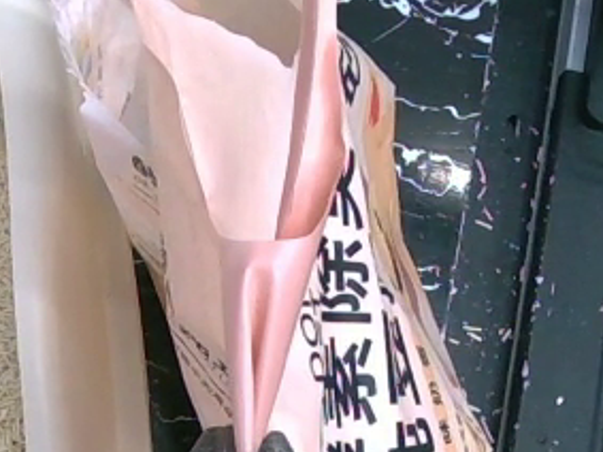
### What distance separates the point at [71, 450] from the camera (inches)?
10.0 inches

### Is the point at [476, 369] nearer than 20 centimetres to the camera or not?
No

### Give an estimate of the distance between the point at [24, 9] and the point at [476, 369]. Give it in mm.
281 millimetres

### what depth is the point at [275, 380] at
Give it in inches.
5.2 inches

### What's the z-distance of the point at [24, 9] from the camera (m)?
0.349 metres

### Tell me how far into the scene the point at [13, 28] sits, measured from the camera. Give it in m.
0.342 metres

